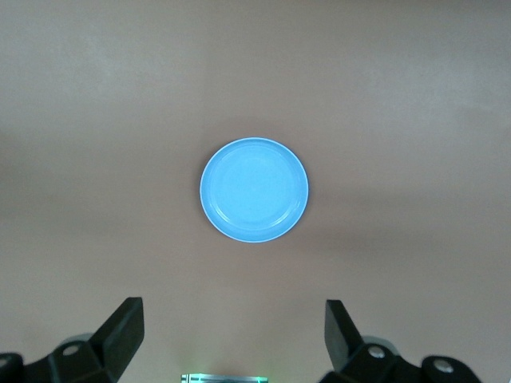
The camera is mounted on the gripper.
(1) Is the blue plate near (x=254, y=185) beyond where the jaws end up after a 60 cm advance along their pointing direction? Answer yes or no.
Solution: No
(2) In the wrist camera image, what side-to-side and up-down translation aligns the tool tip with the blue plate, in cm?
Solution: 0.9 cm right / 2.4 cm up
